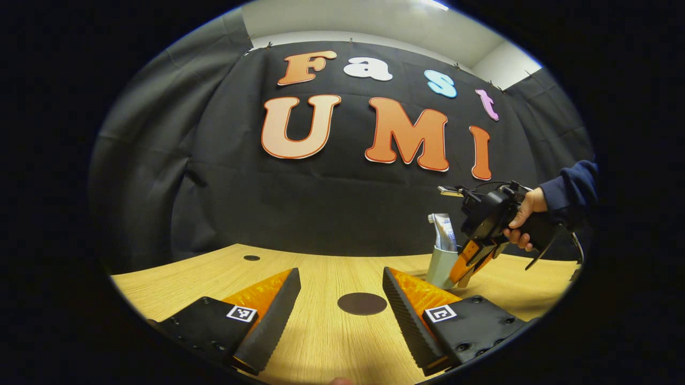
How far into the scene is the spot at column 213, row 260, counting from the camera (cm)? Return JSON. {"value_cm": 41.0}
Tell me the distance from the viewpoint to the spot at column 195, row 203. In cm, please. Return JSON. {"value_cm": 52.4}
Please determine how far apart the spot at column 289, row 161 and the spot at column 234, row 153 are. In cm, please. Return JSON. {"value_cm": 25.9}
